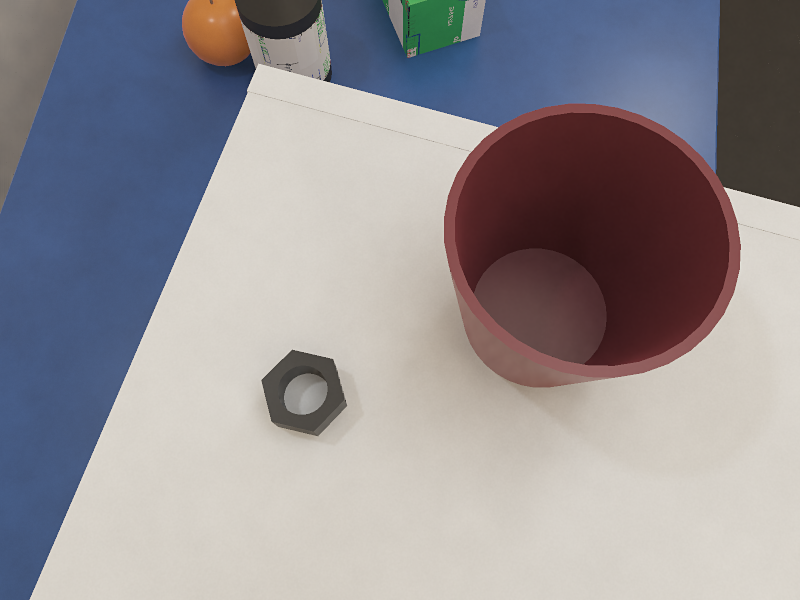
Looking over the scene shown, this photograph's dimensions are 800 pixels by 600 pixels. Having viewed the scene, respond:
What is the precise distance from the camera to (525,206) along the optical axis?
0.239m

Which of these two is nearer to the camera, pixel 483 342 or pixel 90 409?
pixel 483 342

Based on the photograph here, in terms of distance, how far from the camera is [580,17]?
636mm

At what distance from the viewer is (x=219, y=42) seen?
0.574 metres

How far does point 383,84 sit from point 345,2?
0.094m

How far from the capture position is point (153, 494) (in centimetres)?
24.3

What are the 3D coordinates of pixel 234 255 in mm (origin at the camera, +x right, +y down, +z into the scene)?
(-64, -17, 270)

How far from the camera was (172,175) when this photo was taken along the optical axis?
1.924 feet

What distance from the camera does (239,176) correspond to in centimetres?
28.0

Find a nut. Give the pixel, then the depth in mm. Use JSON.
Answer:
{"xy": [290, 372], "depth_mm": 246}

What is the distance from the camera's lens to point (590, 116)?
7.91 inches

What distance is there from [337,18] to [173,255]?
26.2cm

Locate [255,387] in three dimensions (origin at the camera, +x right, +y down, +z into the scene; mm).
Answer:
(-52, 32, 254)

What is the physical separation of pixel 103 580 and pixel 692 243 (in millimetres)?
217

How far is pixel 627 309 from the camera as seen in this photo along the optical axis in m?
0.242

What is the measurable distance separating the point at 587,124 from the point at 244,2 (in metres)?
0.385

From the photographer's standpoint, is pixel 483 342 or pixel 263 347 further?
pixel 263 347

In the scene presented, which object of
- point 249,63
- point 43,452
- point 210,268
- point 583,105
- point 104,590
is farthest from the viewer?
point 249,63
